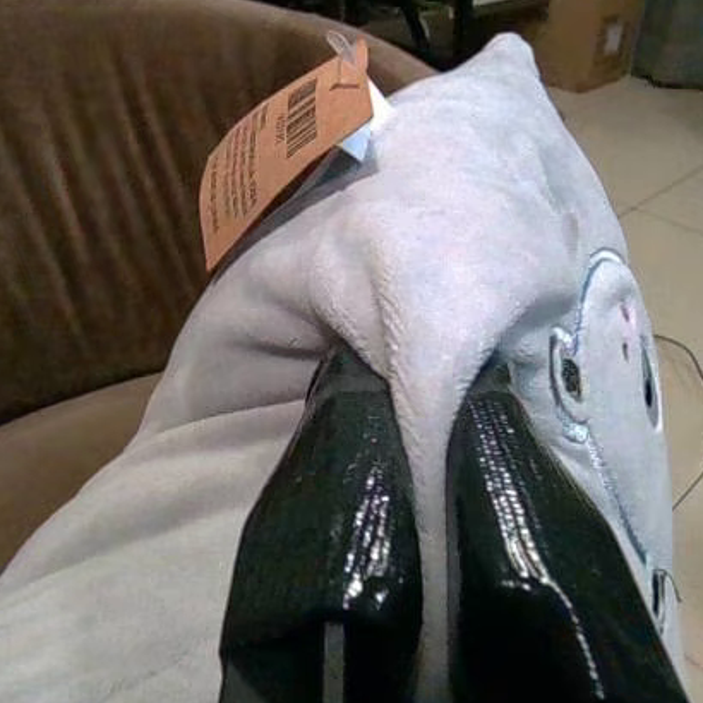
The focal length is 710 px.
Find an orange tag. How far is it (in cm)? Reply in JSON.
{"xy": [264, 153], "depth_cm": 15.4}
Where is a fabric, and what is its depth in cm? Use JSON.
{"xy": [470, 240], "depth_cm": 10.1}
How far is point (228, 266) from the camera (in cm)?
15.5
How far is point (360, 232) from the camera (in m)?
0.104
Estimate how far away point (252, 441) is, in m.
0.124
